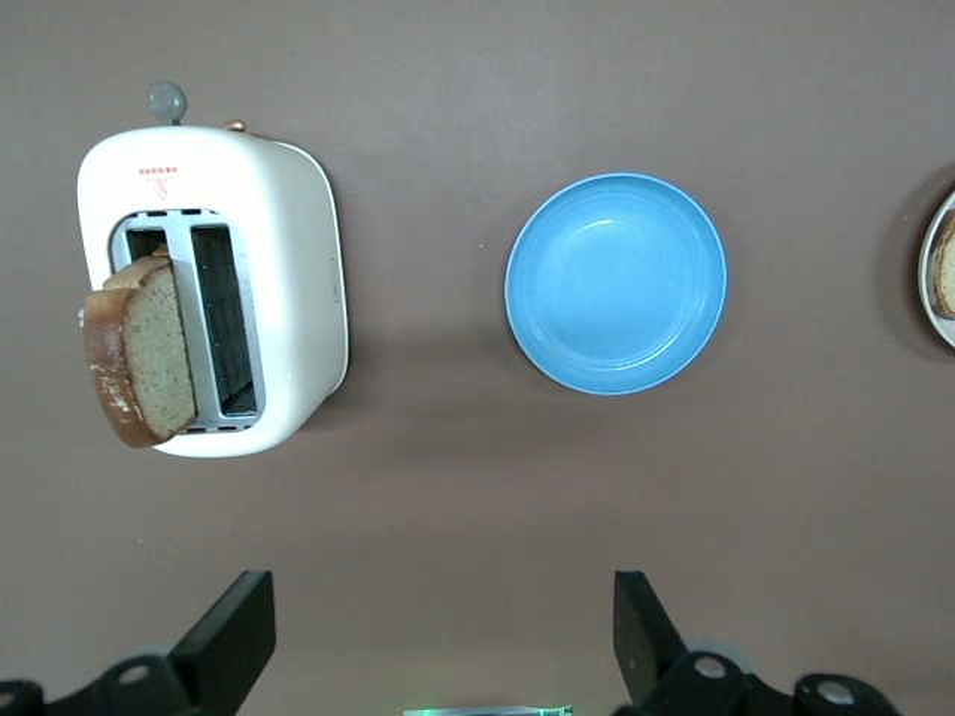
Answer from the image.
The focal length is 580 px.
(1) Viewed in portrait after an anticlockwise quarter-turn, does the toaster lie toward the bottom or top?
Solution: bottom
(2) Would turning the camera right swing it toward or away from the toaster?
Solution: away from
